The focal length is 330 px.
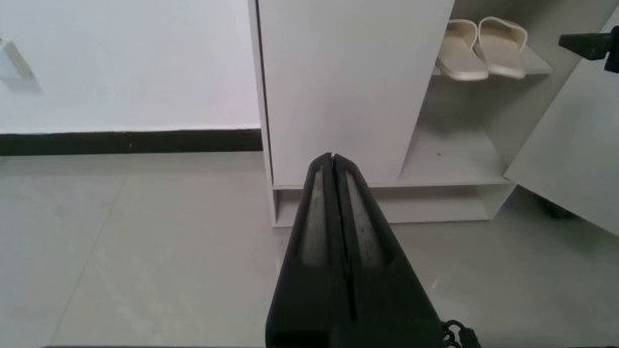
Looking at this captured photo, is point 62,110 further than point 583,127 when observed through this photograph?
Yes

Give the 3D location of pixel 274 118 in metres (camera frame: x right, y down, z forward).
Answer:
(-0.053, -0.081, 0.472)

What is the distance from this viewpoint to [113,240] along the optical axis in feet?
2.108

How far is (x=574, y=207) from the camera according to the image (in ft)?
1.789

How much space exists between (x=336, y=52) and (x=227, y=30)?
12.49 inches

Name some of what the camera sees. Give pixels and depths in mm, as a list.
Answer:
- floor (135,244): 637 mm

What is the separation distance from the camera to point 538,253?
0.660 metres

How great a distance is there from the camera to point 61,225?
26.05 inches

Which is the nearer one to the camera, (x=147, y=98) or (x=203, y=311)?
(x=203, y=311)

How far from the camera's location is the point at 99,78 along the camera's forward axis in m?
0.676

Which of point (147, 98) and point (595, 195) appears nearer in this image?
point (595, 195)

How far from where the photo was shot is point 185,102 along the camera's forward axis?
0.728 m

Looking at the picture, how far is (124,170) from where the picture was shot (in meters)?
0.767

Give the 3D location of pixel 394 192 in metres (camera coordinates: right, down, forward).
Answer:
(0.184, 0.041, 0.721)

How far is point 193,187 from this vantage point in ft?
2.429

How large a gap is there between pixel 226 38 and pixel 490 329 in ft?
2.376

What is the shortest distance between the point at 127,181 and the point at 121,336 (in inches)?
13.94

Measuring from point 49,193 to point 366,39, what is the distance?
2.484 feet
